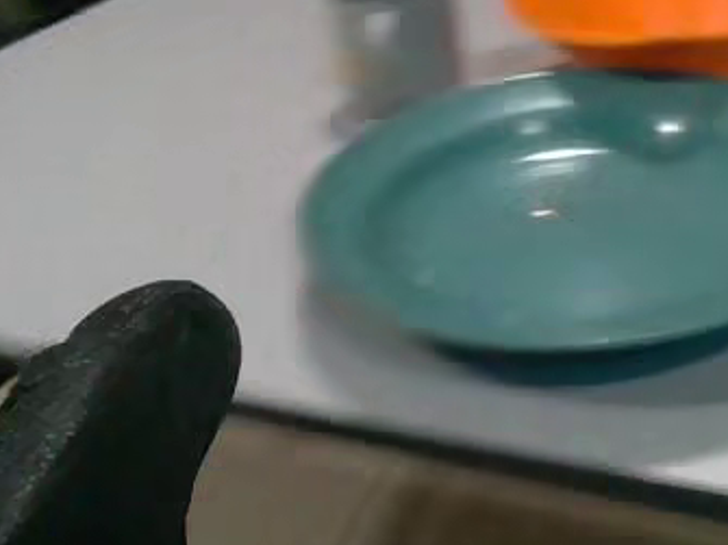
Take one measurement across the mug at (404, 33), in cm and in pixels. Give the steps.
Actual size: about 6.7 cm
Opposite edges: (337, 45), (453, 25)
Apparent size = sqrt((453 - 337)^2 + (45 - 25)^2) = 118 px
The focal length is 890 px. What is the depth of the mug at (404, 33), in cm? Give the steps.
Depth = focal length * actual size / apparent size = 890 * 6.7 / 118 = 50.5 cm
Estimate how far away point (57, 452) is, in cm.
6.4
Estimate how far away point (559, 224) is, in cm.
39.2
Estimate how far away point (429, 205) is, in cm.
41.2
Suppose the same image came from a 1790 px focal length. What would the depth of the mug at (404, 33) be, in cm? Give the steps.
Depth = focal length * actual size / apparent size = 1790 * 6.7 / 118 = 101.6 cm
